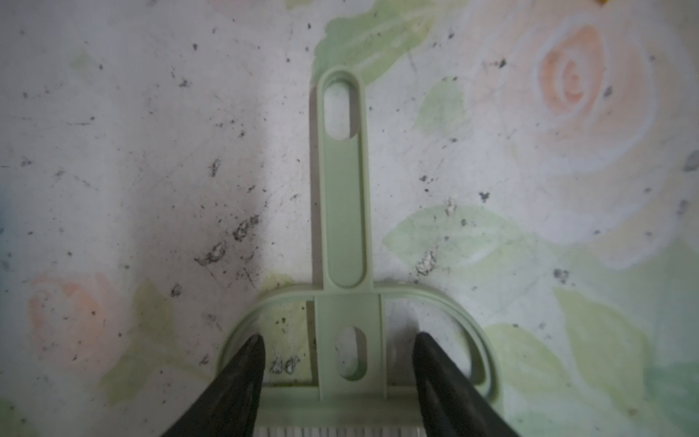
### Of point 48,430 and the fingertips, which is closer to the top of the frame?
the fingertips

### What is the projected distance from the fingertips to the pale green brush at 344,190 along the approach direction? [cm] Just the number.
3

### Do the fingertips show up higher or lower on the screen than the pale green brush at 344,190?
lower

